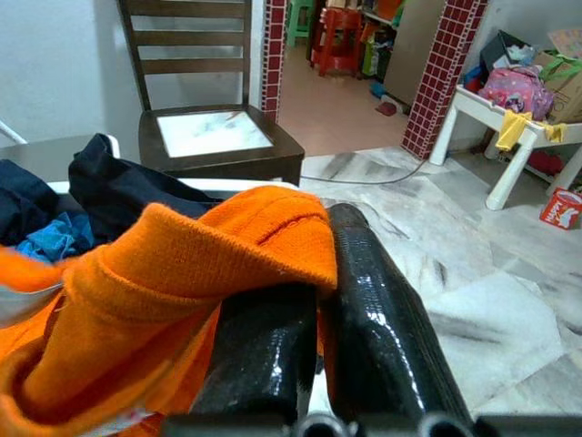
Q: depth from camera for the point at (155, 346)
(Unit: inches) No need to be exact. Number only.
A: 3
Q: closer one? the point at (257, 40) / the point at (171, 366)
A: point at (171, 366)
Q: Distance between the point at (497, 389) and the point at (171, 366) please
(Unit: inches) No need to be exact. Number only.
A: 45
